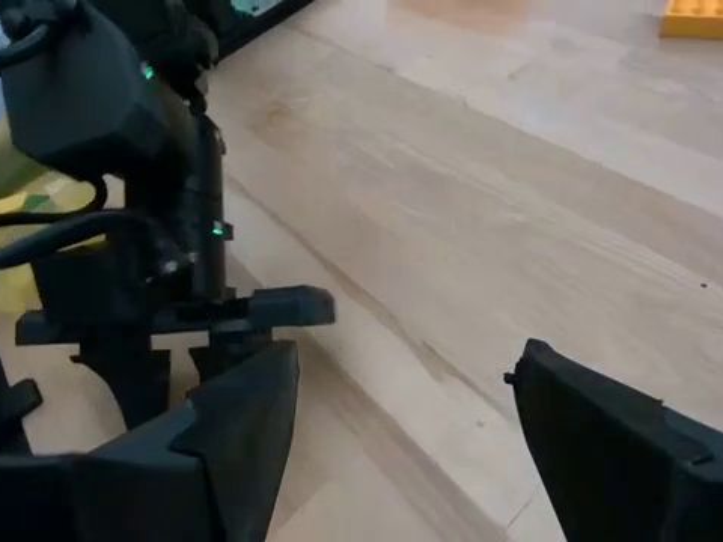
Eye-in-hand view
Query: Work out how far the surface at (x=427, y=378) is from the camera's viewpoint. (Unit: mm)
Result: Looks like 286 mm.
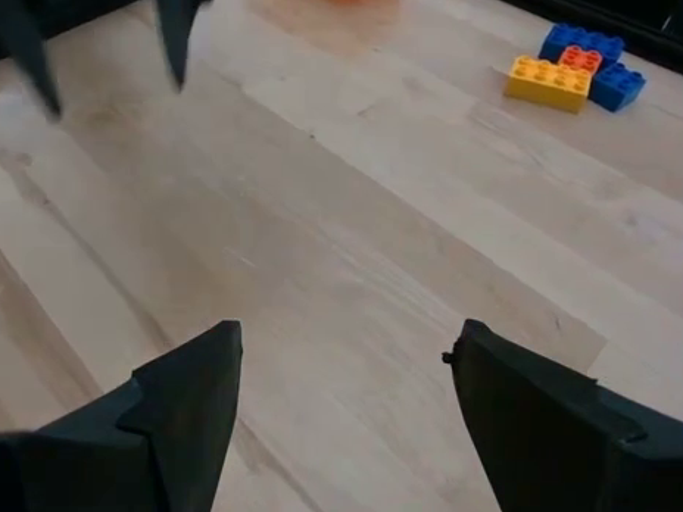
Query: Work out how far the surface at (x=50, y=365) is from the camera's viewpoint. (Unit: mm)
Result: Looks like 270 mm.
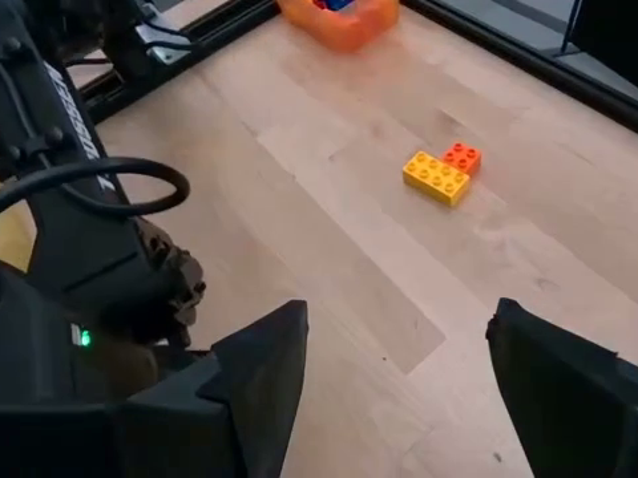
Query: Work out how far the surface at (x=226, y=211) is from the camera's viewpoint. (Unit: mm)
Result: Looks like 506 mm.
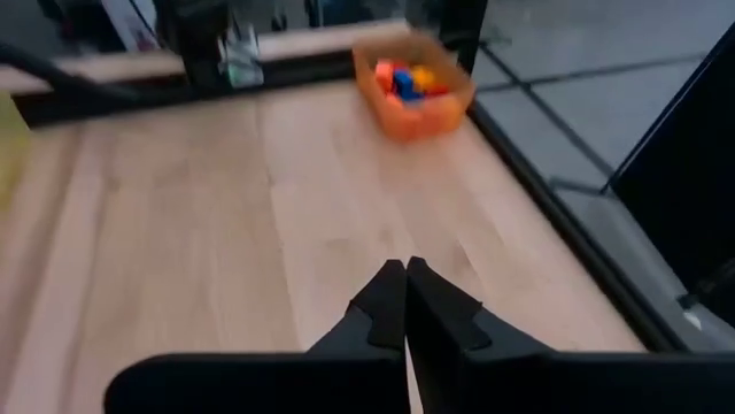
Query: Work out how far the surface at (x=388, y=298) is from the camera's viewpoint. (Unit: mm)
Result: Looks like 78 mm.
